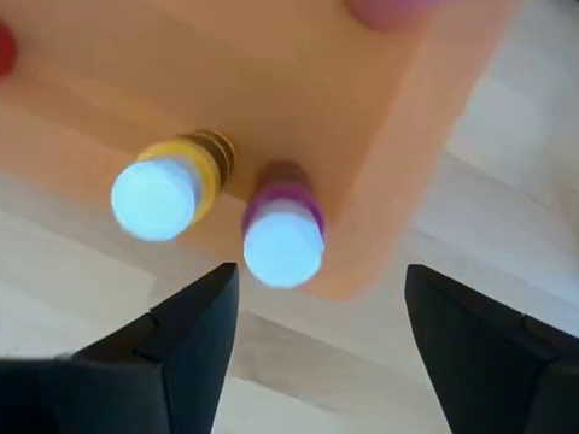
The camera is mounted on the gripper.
### which one closer to camera, pixel x=193, y=47 or the magenta pot seen at x=284, y=235?
the magenta pot seen at x=284, y=235

### which one closer to camera, pixel x=399, y=24 or the yellow pot seen at x=165, y=193?
the yellow pot seen at x=165, y=193

### which one closer to camera, pixel x=538, y=242 or pixel x=531, y=411?
pixel x=531, y=411

### which one closer to camera, pixel x=161, y=400 or pixel x=320, y=171?
pixel x=161, y=400

### What's the camera's distance to pixel x=115, y=368?
about 4.6cm

